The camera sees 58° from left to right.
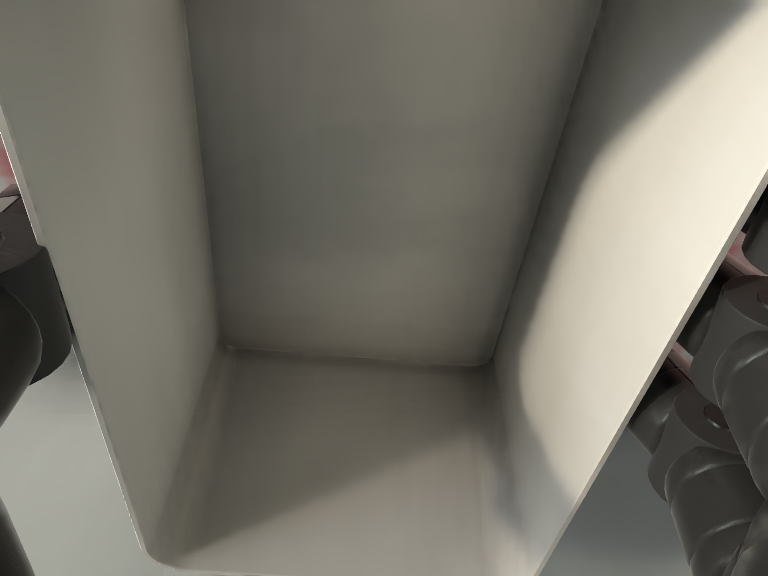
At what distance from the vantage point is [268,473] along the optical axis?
249 mm

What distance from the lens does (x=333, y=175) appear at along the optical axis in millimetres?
224

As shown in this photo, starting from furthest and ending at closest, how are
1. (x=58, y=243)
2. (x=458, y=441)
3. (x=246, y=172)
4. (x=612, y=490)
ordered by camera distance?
(x=612, y=490) → (x=458, y=441) → (x=246, y=172) → (x=58, y=243)

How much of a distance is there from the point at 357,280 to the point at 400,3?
10.4 centimetres

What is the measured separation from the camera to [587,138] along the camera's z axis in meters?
0.19

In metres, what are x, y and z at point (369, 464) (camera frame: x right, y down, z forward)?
(-0.005, 0.065, 0.255)

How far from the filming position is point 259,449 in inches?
10.03

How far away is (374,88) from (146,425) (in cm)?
11.8

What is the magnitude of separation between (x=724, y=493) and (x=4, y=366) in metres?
0.13

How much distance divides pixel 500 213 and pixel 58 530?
25.4 cm

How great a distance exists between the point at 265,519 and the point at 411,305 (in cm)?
9.3

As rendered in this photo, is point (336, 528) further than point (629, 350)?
Yes

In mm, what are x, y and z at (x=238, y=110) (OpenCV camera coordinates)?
(-44, -54, 208)

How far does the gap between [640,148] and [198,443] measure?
18.0 centimetres

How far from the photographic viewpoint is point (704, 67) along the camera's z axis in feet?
0.43

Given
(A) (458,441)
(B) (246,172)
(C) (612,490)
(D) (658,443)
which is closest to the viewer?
(D) (658,443)

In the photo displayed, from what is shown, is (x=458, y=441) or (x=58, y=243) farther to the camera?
(x=458, y=441)

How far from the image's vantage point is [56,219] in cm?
12.8

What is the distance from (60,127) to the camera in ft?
0.41

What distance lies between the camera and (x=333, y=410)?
10.60 inches

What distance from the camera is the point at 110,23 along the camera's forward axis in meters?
0.14

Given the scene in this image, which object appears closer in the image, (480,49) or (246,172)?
(480,49)

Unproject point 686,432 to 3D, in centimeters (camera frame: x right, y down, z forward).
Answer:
(6.4, 3.1, 14.6)
